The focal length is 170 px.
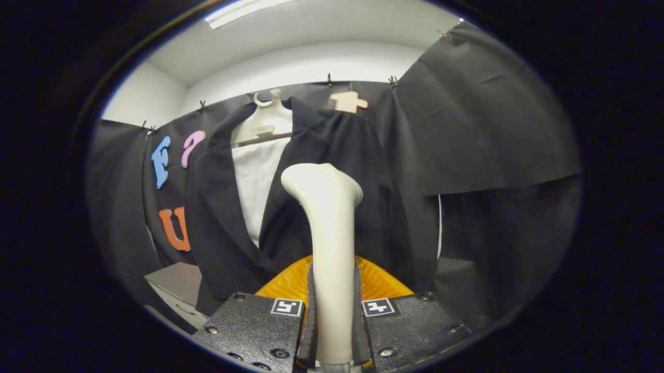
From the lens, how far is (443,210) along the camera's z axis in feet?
2.175

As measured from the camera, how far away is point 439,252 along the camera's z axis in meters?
0.678

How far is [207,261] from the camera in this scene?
0.623 feet

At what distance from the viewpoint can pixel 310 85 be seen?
0.737 meters

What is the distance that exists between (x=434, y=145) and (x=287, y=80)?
2.890ft

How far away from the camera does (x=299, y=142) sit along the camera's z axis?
228 mm

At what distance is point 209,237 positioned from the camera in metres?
0.196

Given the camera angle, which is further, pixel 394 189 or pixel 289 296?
pixel 394 189

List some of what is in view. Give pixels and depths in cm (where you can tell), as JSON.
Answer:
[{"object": "desk", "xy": [173, 280]}, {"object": "white hanger", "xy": [262, 124]}, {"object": "white shirt", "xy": [257, 186], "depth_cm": 23.3}, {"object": "steamer", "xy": [328, 248]}, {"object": "jacket", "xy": [332, 155], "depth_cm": 24.0}]

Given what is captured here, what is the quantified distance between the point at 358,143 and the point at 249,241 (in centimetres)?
23.0

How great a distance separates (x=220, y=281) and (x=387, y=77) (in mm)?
1268

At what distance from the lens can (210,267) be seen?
188mm

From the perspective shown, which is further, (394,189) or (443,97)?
(443,97)

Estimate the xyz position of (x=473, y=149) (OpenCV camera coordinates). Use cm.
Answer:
(43.5, -14.2, 38.1)

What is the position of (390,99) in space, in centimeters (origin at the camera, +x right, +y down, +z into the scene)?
(30.2, -58.0, 77.5)

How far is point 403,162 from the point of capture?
2.520ft

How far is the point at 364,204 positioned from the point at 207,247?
0.873ft

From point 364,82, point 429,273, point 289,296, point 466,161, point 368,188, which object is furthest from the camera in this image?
point 364,82
